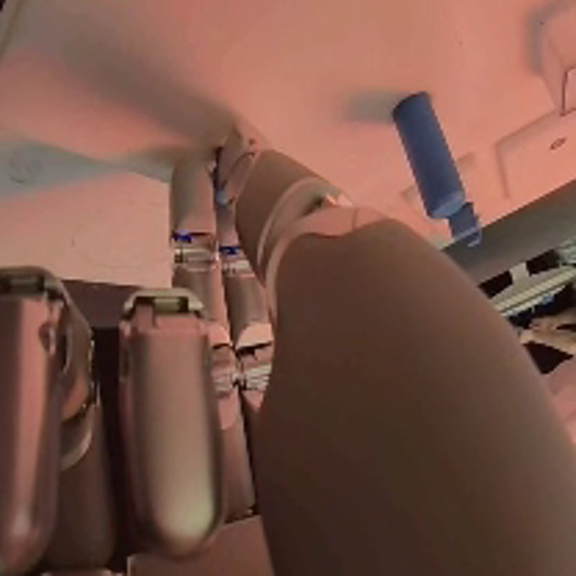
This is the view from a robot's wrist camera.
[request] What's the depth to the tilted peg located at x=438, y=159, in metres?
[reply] 0.126 m
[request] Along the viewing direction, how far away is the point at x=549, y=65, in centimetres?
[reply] 13.5 cm
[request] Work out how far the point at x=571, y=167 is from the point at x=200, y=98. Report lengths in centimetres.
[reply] 31.4 cm
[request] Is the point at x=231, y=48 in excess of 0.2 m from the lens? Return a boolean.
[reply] false
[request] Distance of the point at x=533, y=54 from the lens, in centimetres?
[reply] 13.7 cm
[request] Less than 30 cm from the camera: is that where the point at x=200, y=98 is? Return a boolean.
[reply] true
